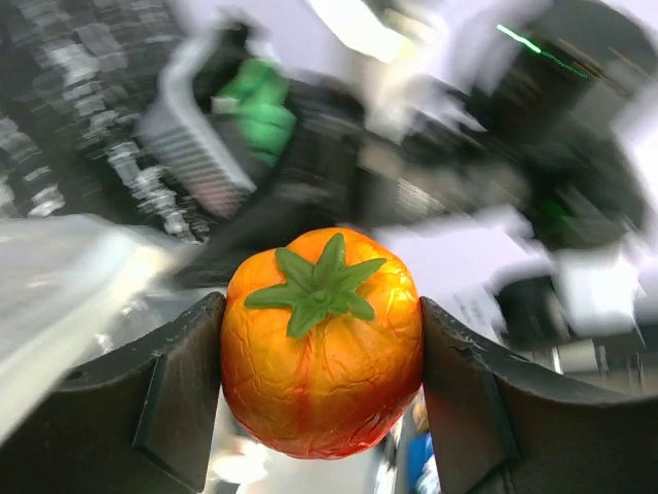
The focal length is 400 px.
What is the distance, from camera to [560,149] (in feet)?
0.644

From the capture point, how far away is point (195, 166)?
48.8cm

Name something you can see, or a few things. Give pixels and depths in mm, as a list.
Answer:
- fake tomato (321, 360): 115 mm

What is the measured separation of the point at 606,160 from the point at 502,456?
208mm

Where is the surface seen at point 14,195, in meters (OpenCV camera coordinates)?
(-0.284, -0.050, 0.357)

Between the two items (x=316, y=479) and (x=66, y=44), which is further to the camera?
(x=316, y=479)

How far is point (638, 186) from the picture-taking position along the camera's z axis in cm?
22.2

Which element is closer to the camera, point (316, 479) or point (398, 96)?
point (398, 96)

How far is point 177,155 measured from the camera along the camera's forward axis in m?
0.487

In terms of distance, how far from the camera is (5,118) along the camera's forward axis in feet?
1.201

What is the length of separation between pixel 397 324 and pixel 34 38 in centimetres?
50.0

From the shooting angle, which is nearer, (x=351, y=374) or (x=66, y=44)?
(x=351, y=374)

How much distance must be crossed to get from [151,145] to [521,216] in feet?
1.421

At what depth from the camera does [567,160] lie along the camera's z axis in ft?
0.677

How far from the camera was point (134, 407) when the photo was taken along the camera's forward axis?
67mm

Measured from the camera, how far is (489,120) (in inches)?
7.57

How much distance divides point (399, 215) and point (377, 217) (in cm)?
1.4

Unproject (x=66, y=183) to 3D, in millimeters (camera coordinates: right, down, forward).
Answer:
(-268, -68, 402)
